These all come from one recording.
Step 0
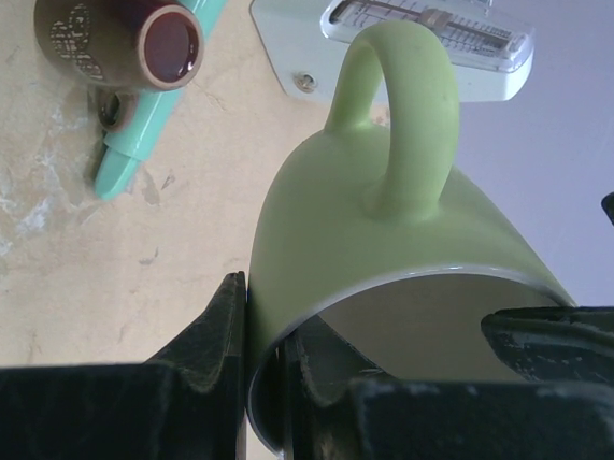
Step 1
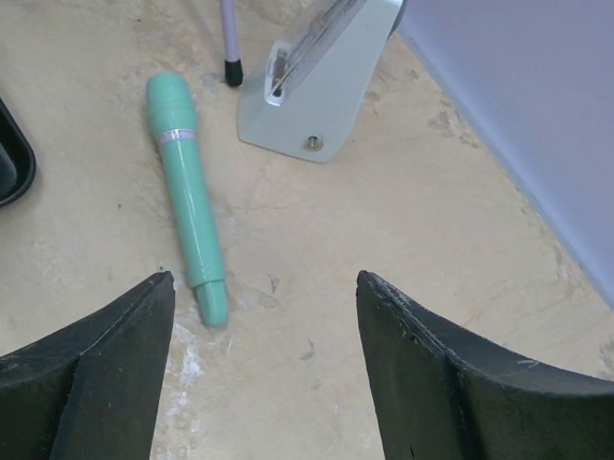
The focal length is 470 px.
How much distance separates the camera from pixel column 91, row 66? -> roughly 439 mm
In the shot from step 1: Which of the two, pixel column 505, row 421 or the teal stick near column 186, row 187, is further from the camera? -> the teal stick near column 186, row 187
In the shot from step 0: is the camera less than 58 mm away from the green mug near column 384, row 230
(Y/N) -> N
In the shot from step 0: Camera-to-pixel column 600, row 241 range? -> roughly 554 mm
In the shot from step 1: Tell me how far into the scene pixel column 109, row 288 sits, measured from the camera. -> roughly 382 mm
